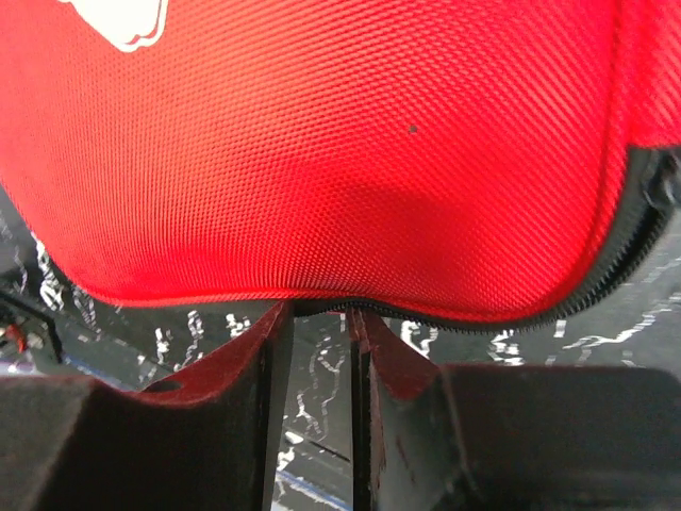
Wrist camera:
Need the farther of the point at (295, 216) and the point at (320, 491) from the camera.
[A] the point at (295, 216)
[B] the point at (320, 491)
[B] the point at (320, 491)
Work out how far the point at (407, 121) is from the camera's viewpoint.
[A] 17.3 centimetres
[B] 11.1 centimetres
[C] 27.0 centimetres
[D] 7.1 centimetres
[B] 11.1 centimetres
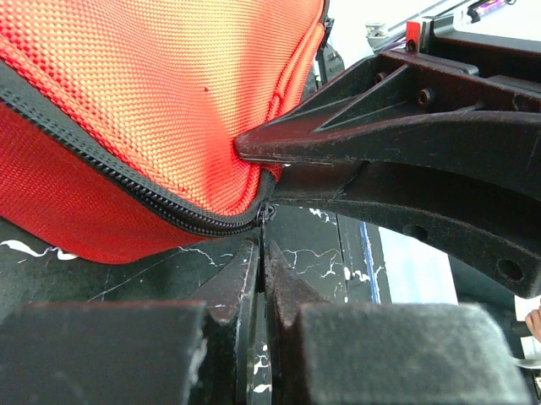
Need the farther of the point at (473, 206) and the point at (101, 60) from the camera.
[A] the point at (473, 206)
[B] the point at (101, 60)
[A] the point at (473, 206)
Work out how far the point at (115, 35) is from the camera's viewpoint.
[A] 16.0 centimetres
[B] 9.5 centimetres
[B] 9.5 centimetres
